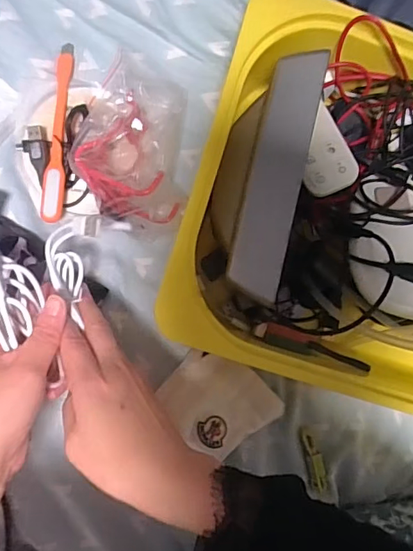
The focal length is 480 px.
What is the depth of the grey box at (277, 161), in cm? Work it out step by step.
Endpoints: (302, 53), (249, 294)
Actual size ≈ 19.8 cm
Size in the image = √((302 − 249)² + (294 − 53)²) = 247 px
Depth = focal length × actual size ÷ size in the image = 480 × 19.8 ÷ 247 = 38.5 cm
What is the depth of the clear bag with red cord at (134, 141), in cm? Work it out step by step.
Endpoints: (134, 54), (134, 227)
Actual size ≈ 14.8 cm
Size in the image = 227 − 54 = 173 px
Depth = focal length × actual size ÷ size in the image = 480 × 14.8 ÷ 173 = 41.1 cm
